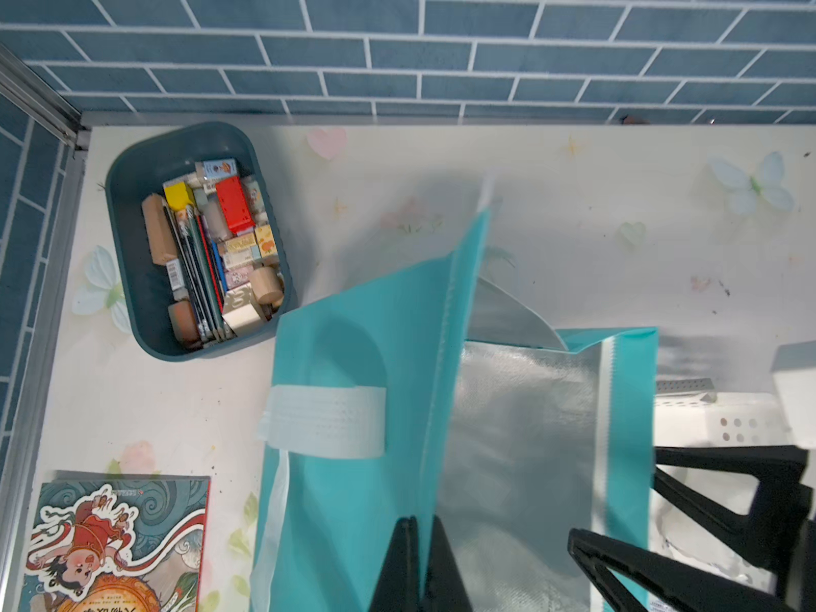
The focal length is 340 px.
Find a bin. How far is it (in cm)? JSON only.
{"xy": [162, 158], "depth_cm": 40.2}
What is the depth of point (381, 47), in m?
0.400
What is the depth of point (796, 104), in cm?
47.8
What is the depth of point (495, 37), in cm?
38.8
